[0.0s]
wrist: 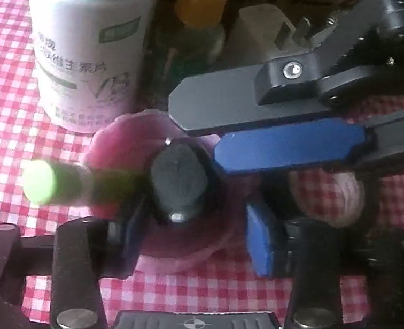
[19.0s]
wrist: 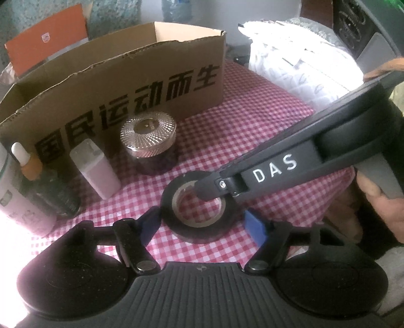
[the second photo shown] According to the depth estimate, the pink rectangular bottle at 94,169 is 145 millimetres from the camera.
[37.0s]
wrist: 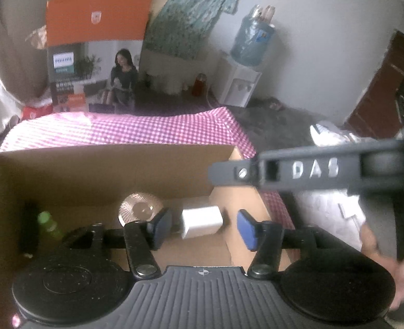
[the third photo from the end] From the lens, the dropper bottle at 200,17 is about 153 millimetres away.
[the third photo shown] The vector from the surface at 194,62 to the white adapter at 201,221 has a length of 1456 millimetres.
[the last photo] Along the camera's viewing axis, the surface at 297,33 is 1292 millimetres out.
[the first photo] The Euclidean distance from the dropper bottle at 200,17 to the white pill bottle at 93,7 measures 48 millimetres.
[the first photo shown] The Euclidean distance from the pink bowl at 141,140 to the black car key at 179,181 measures 32 millimetres.
